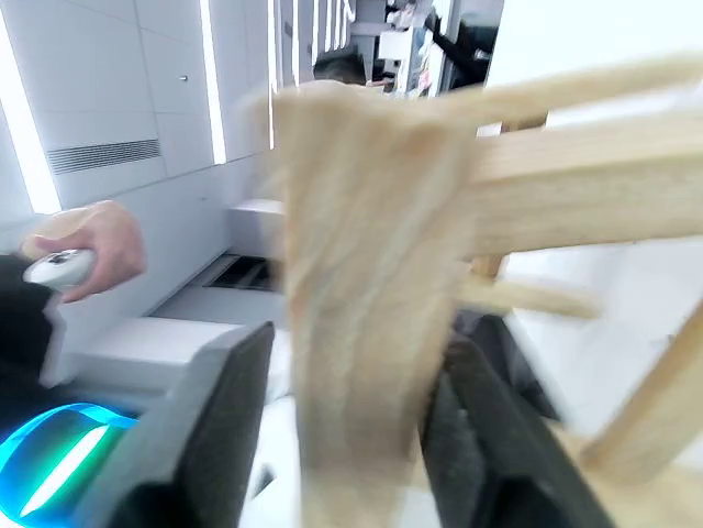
Question: At what distance from the camera does the spot at 431,375 appear? Reply in plain English.
Answer: That's 7.2 centimetres.

Question: At what distance from the camera does the spot at 594,230 appear? Reply in plain English.
Answer: That's 6.7 centimetres.

Question: At what distance from the camera does the spot at 620,418 appear? Reply in plain English.
Answer: That's 10.7 centimetres.

Question: At what distance from the camera does the spot at 651,175 appear? Reply in plain English.
Answer: That's 6.0 centimetres.

Question: At what distance from the camera does the spot at 413,167 appear? Reply in plain English.
Answer: That's 6.1 centimetres.

Question: At what distance from the camera does the spot at 355,235 appear? Reply in plain English.
Answer: That's 6.5 centimetres.

Question: how far away is the spot at 210,376 from the camera in this shot
Reply in plain English.
Answer: Looks like 6.7 centimetres.

